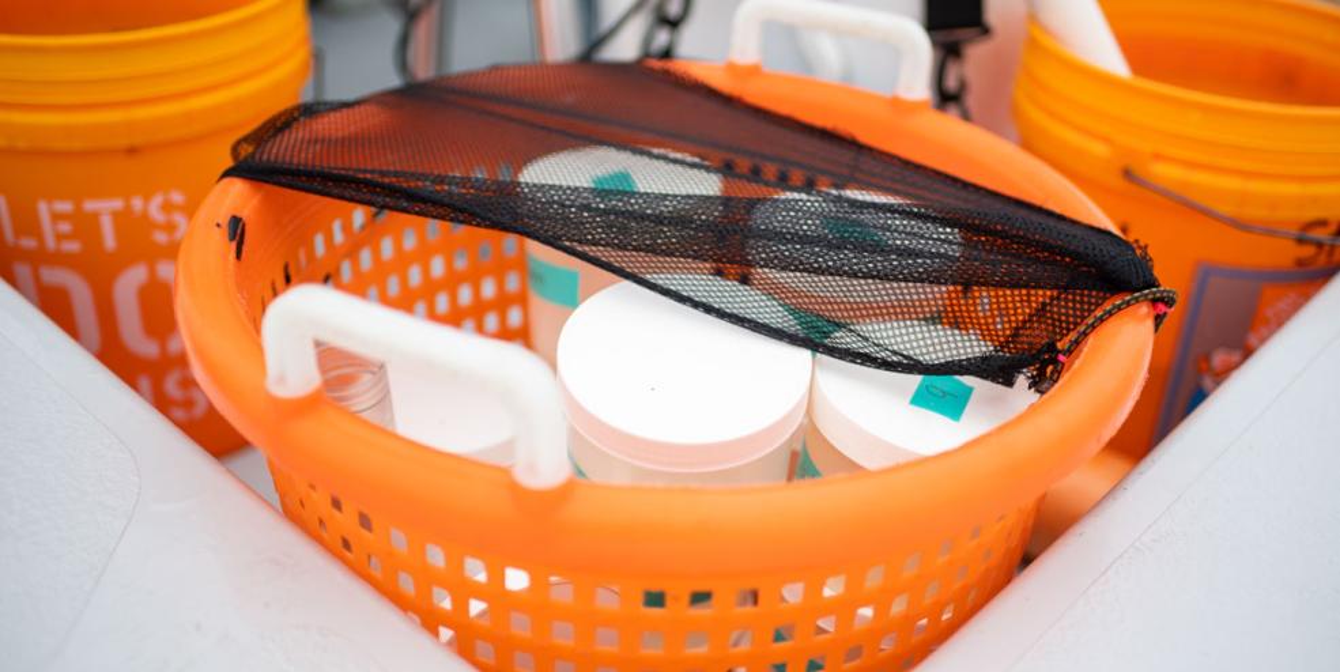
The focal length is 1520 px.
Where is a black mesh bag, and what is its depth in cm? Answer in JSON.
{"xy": [723, 214], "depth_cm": 89.1}
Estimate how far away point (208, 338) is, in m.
0.706
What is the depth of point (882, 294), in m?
0.853
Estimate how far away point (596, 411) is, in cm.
77.1
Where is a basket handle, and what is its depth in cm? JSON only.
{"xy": [419, 353], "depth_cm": 61.0}
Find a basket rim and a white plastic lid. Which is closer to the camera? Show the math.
Basket rim: pixel (665, 513), depth ≈ 62.4 cm
White plastic lid: pixel (678, 380), depth ≈ 79.2 cm
Comparison: 62.4 < 79.2
Closer to the camera: basket rim
